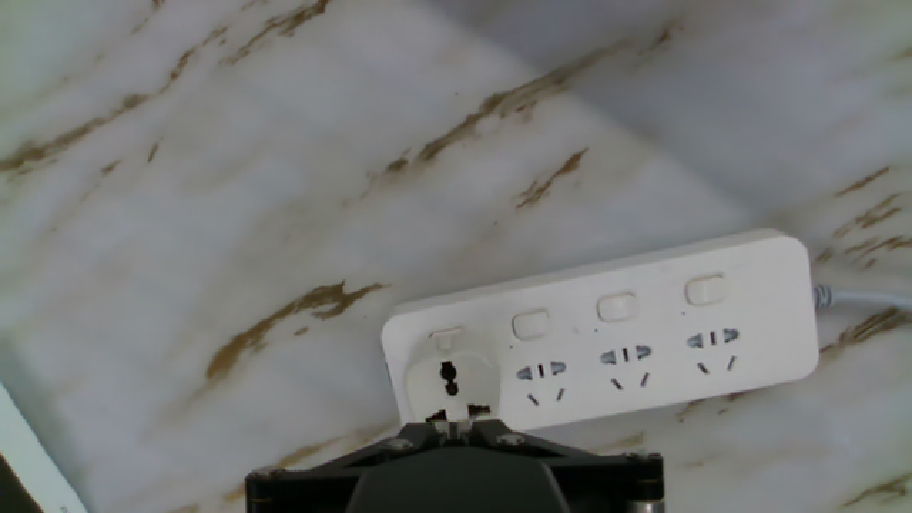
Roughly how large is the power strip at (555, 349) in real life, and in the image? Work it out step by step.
Real size ≈ 20.7 cm
Opposite edges: (392, 382), (811, 298)
Size in pixels = √((811 − 392)² + (382 − 298)²) = 427 px
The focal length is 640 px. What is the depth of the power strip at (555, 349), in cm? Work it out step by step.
Depth = focal length × real size ÷ size in pixels = 640 × 20.7 ÷ 427 = 31.0 cm
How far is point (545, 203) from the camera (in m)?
0.332
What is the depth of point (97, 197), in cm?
34.0
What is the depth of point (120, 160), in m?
0.336
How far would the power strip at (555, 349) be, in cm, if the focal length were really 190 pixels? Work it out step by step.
Depth = focal length × real size ÷ size in pixels = 190 × 20.7 ÷ 427 = 9.2 cm
